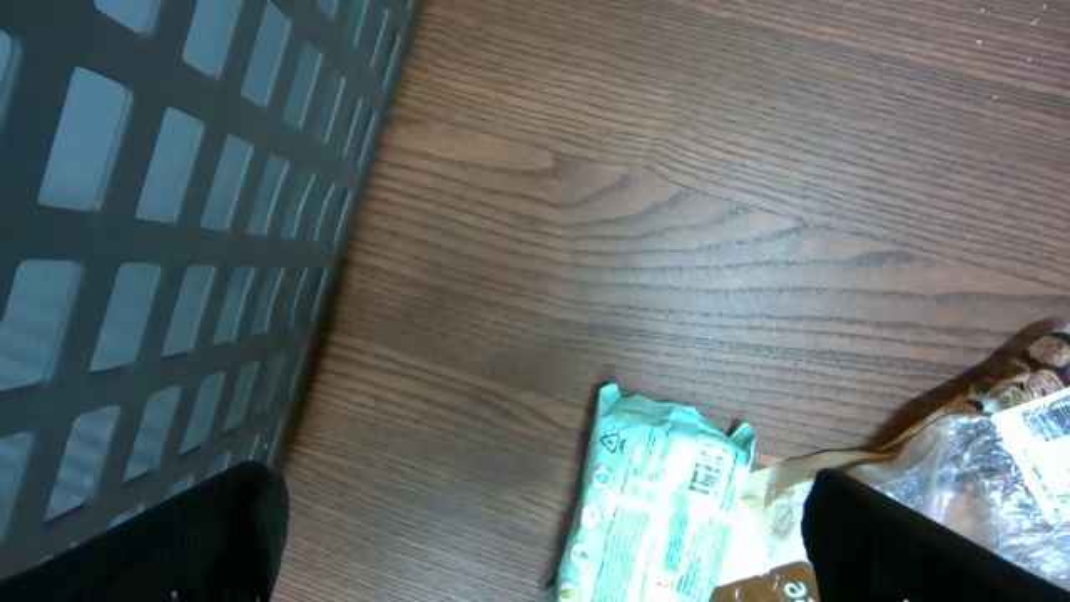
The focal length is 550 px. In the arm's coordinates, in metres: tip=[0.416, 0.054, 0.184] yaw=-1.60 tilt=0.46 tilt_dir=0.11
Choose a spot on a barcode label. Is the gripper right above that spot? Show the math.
Barcode label: at (1042, 427)
Where the gripper would land: (558, 368)
Gap right in the picture ~ 0.212 m
Gap up in the picture ~ -0.018 m
Picture right, in the arm's axes = (cos(yaw), sin(yaw)) = (cos(-1.60), sin(-1.60)) = (-0.029, -1.000)
Picture up, in the arm's axes = (-sin(yaw), cos(yaw)) = (1.000, -0.029)
Move = gap right * picture right + gap up * picture up = 0.212 * (-0.029, -1.000) + (-0.018) * (1.000, -0.029) = (-0.024, -0.211) m
New position = tip + move = (0.416, 0.054) + (-0.024, -0.211) = (0.392, -0.157) m
Length of the move = sqrt((-0.024)**2 + (-0.211)**2) = 0.212 m
Lined up (within 0.02 m)? 0.212 >= 0.02, so no
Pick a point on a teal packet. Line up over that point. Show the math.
Teal packet: at (666, 469)
Where the gripper would land: (558, 368)
Gap right in the picture ~ 0.052 m
Gap up in the picture ~ -0.044 m
Picture right, in the arm's axes = (cos(yaw), sin(yaw)) = (cos(-1.60), sin(-1.60)) = (-0.029, -1.000)
Picture up, in the arm's axes = (-sin(yaw), cos(yaw)) = (1.000, -0.029)
Move = gap right * picture right + gap up * picture up = 0.052 * (-0.029, -1.000) + (-0.044) * (1.000, -0.029) = (-0.046, -0.051) m
New position = tip + move = (0.416, 0.054) + (-0.046, -0.051) = (0.370, 0.003) m
Length of the move = sqrt((-0.046)**2 + (-0.051)**2) = 0.069 m
Already lined up (within 0.02 m)? 0.069 >= 0.02, so no
